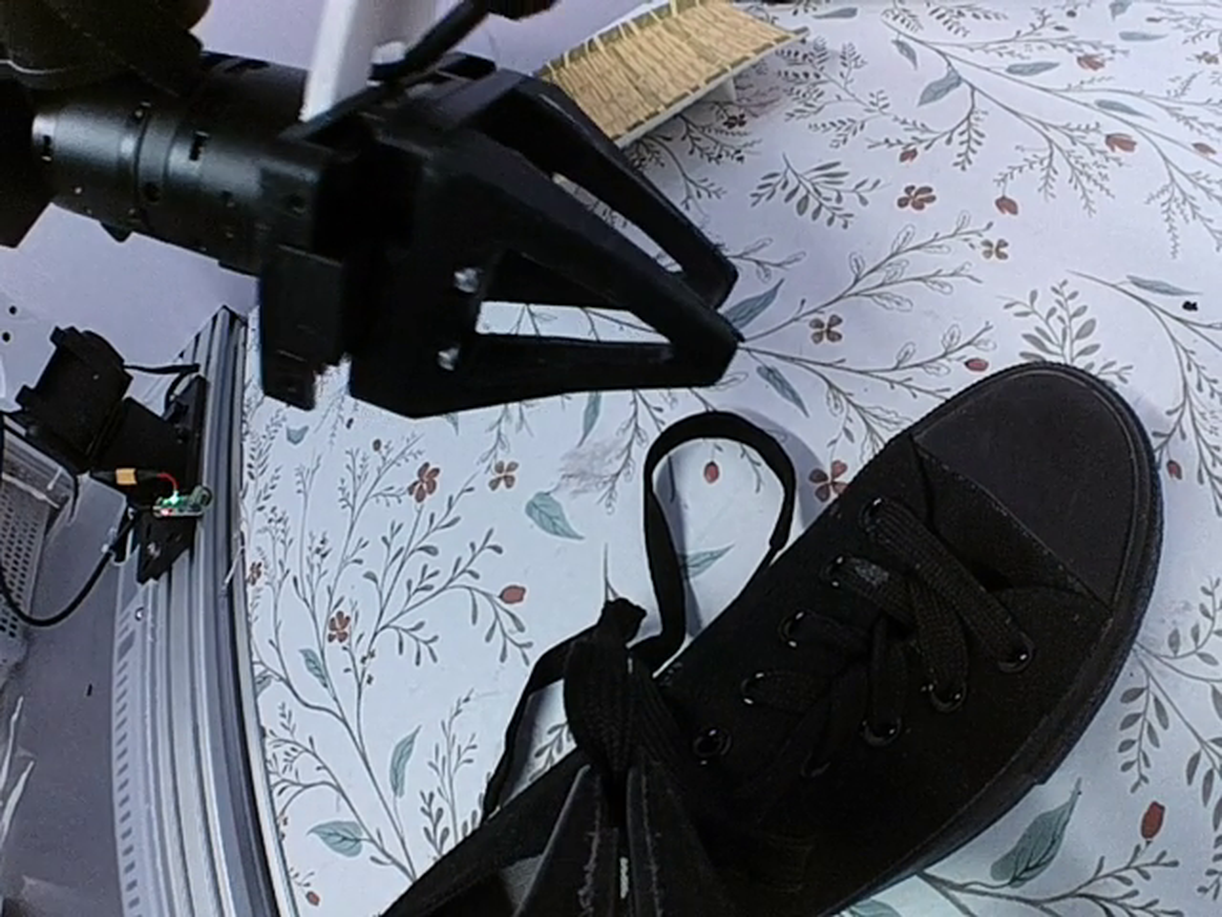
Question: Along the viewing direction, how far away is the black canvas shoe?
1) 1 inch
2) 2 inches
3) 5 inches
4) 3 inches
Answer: 3

